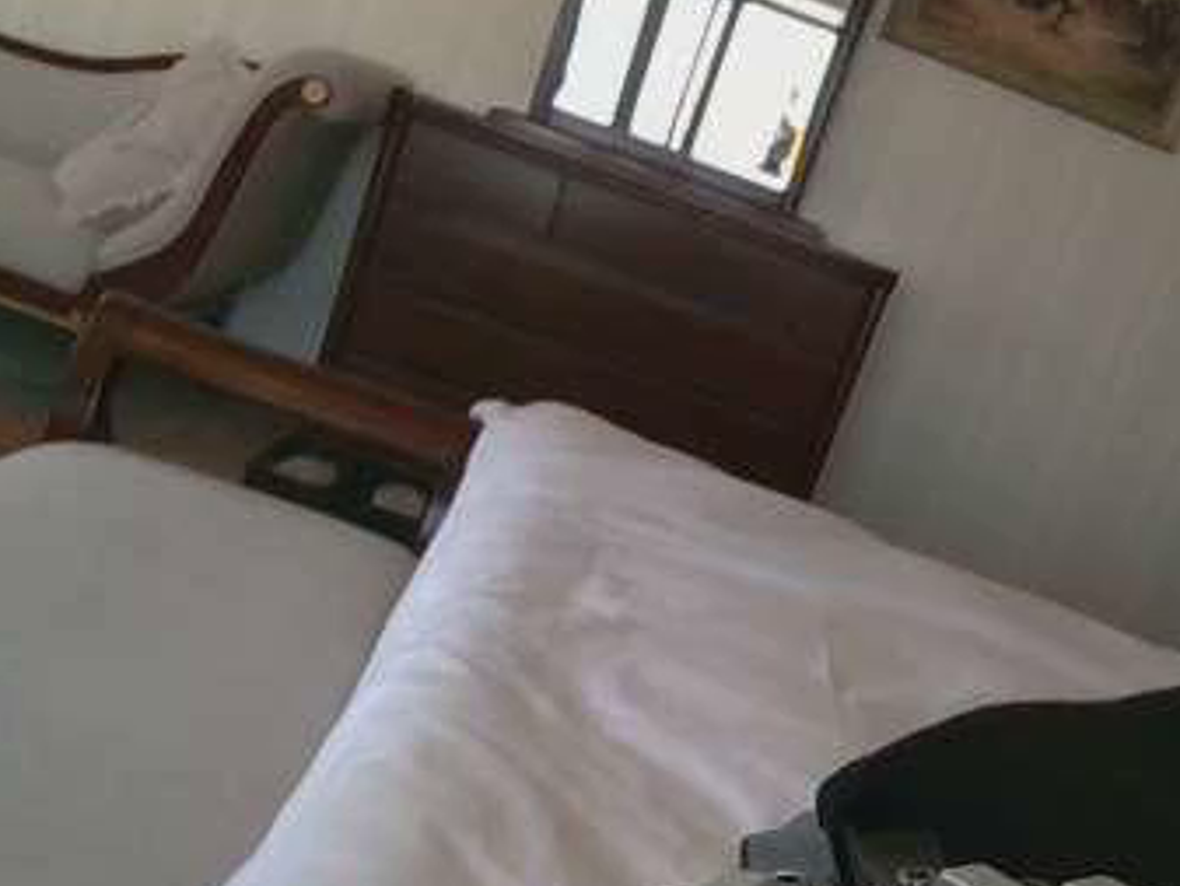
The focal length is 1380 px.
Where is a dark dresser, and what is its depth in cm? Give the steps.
Pixel: (526, 264)
Edges: (360, 220), (852, 384)
Size in pixels = sqrt((852 - 360)^2 + (384 - 220)^2) = 519 px
Physical size ≈ 113.0 cm
Distance from the camera = focal length * physical size / size in pixels = 1380 * 113.0 / 519 = 300.5 cm
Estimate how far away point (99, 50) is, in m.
3.286
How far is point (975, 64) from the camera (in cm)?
337.5
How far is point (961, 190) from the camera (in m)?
3.464
